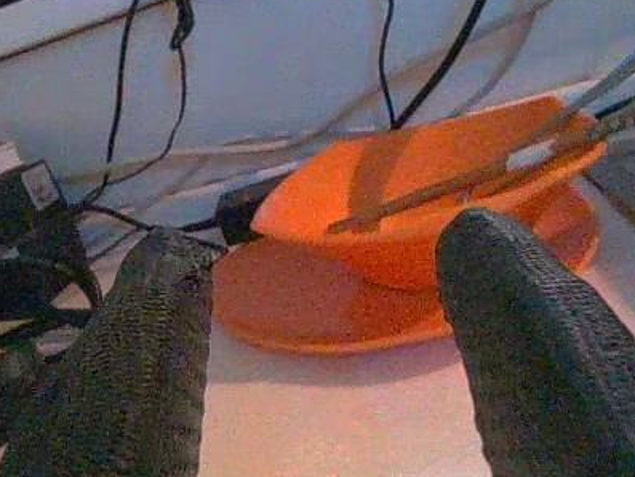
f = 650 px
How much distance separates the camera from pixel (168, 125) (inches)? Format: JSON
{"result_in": 21.4}
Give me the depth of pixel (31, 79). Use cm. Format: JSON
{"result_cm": 54.6}
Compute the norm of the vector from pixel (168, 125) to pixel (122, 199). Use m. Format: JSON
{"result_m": 0.081}
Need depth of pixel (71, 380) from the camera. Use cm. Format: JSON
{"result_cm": 6.6}
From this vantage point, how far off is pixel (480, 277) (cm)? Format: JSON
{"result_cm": 8.8}
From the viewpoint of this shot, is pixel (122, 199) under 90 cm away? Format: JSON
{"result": true}
